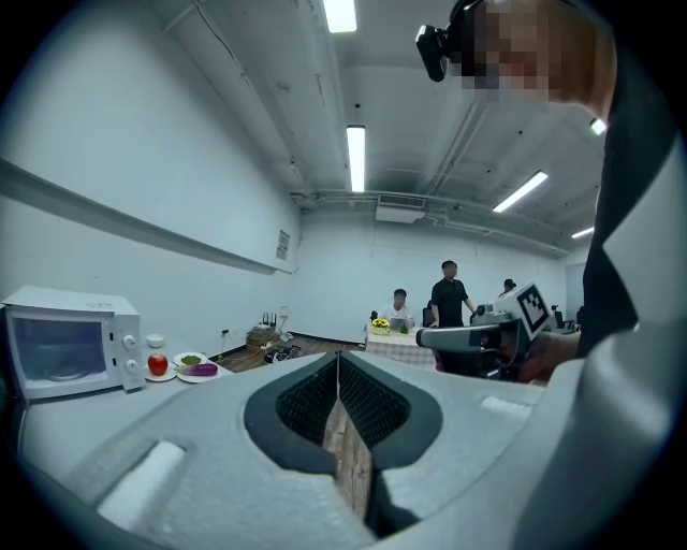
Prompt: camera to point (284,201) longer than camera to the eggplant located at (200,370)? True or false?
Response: true

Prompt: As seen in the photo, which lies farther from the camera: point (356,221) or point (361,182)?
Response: point (356,221)

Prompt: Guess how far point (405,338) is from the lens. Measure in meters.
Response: 1.49

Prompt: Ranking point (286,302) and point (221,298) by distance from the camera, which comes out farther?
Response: point (286,302)

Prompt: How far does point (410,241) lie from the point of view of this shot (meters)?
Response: 3.51

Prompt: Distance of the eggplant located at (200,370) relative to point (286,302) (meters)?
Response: 3.08

